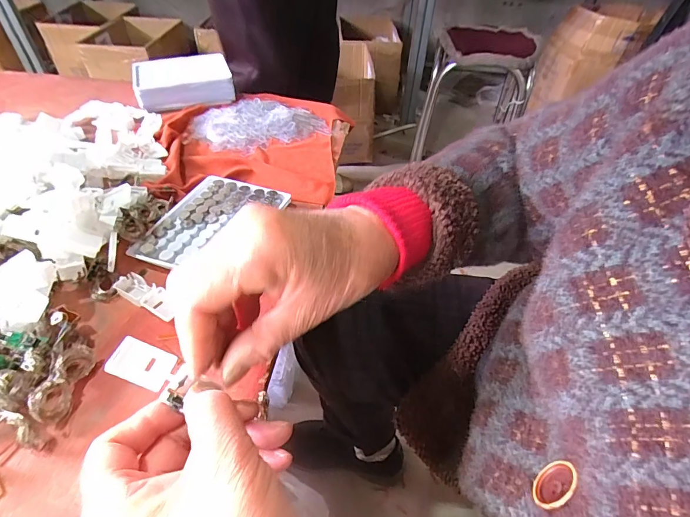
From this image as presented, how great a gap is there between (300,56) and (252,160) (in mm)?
733

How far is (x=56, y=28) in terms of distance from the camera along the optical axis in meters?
1.62

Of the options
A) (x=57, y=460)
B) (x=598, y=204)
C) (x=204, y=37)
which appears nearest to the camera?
(x=598, y=204)

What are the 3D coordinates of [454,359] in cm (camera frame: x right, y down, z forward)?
(10.5, 9.7, 35.8)

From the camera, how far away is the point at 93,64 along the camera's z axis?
1504 mm

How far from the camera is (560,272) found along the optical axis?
0.616 ft

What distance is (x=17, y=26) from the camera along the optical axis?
5.321 ft

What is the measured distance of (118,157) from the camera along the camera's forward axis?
40.5cm

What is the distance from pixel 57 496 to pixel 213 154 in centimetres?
34.6

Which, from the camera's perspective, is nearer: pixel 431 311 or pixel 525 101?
pixel 431 311

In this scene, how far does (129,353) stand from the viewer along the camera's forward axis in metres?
0.18

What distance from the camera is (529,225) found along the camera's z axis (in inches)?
11.39

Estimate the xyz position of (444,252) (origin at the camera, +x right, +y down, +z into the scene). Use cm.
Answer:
(6.3, -0.4, 23.6)

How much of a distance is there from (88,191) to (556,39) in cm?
202.0

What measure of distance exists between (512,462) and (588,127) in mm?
196

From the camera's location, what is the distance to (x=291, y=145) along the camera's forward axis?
1.577 feet

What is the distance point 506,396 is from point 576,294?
84mm

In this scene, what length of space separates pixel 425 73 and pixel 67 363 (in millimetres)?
1984

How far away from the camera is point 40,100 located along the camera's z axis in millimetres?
561

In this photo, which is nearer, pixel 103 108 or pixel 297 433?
pixel 103 108

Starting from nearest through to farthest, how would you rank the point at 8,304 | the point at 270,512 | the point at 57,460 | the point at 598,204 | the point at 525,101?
the point at 270,512, the point at 598,204, the point at 57,460, the point at 8,304, the point at 525,101

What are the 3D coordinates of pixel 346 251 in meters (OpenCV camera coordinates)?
(0.001, -0.004, 0.192)

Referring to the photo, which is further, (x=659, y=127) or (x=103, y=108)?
(x=103, y=108)
